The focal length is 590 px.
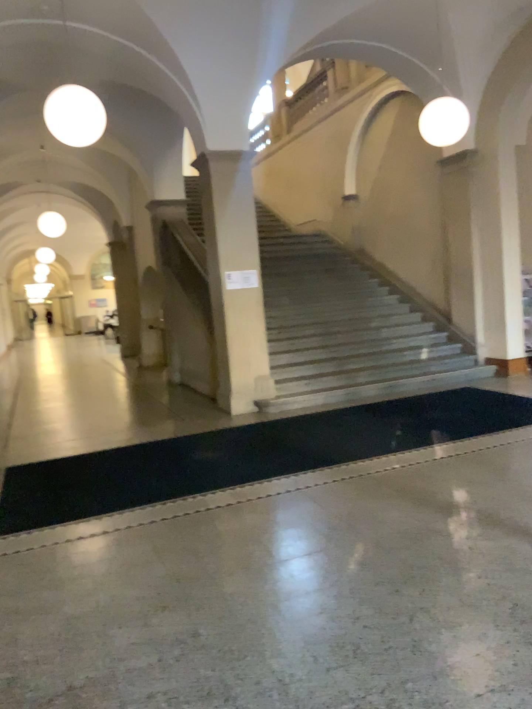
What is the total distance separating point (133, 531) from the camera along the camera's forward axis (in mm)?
3990

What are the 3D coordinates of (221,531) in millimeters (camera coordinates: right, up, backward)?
(-282, -1211, -3873)

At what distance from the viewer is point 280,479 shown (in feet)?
15.9

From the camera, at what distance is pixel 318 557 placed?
11.1ft

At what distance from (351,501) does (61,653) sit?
7.27ft

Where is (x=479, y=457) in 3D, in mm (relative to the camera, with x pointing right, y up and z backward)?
(1770, -910, -4883)

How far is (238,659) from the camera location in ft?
8.33

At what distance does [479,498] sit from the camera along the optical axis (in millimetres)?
4047

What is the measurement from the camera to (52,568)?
140 inches

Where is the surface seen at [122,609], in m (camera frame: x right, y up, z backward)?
(-0.72, -1.33, -3.00)

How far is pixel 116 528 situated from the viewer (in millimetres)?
4059

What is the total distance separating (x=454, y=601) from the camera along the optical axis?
282cm

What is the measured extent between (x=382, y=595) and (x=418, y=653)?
0.46 metres

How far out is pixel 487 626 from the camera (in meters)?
2.61
